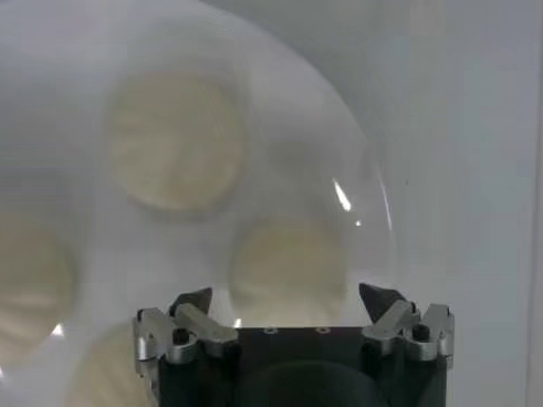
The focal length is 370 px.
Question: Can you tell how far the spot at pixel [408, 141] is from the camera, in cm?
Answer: 28.7 cm, roughly.

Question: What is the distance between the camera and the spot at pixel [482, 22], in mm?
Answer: That's 309 mm.

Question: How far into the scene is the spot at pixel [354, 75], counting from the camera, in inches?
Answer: It's 10.6 in away.

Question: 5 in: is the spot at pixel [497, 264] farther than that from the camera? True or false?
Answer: True

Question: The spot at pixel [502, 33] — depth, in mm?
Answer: Close to 316 mm.

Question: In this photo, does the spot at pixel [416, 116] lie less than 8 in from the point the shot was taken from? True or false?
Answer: False

